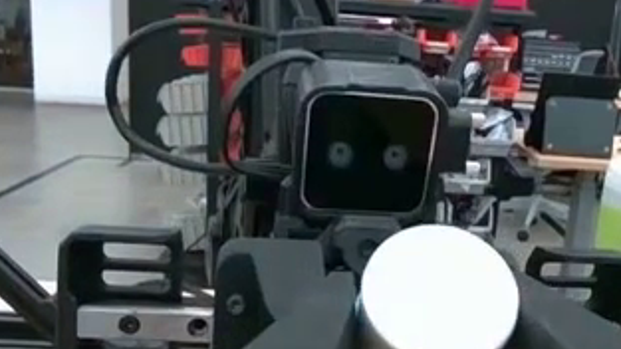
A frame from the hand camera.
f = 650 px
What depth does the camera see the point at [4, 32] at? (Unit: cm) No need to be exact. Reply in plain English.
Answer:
Looking through the camera, the point at [4, 32] is about 527 cm away.
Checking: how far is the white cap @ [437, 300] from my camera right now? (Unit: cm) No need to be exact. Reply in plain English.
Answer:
The depth of the white cap @ [437, 300] is 9 cm.
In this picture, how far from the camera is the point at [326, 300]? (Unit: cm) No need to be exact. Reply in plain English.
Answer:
The point at [326, 300] lies at roughly 9 cm from the camera.
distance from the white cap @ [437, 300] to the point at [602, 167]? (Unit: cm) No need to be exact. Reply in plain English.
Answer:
From the white cap @ [437, 300] to the point at [602, 167] it is 208 cm.
